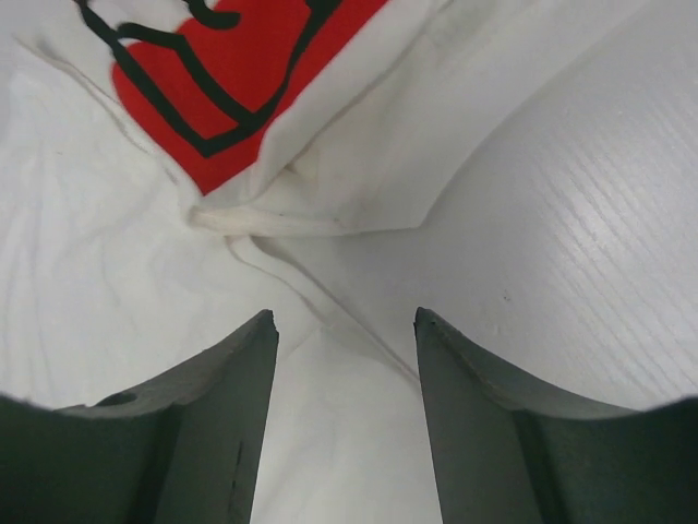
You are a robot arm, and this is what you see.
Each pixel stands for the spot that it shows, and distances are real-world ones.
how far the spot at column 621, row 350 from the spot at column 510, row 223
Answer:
0.066 m.
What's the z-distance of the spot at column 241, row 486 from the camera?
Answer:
0.099 m.
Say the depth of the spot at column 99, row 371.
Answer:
0.275 m.
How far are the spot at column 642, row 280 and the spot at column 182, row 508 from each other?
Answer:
0.167 m.
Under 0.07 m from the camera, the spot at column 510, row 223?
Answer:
No.
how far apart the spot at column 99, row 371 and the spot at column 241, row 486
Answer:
0.224 m.
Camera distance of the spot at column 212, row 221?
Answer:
0.213 m.
